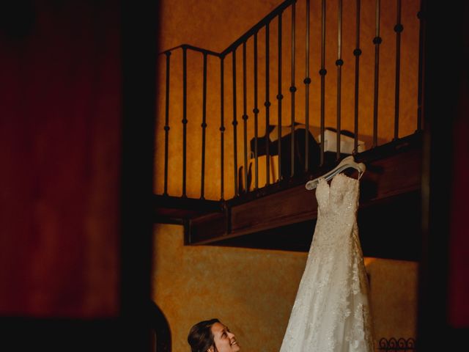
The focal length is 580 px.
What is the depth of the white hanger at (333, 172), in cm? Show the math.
Edge pixels: (306, 182), (365, 168)
True size ≈ 29.1 cm
Size in the image = √((365 − 306)² + (182 − 168)²) = 61 px
Depth = focal length × true size ÷ size in the image = 580 × 29.1 ÷ 61 = 276.7 cm
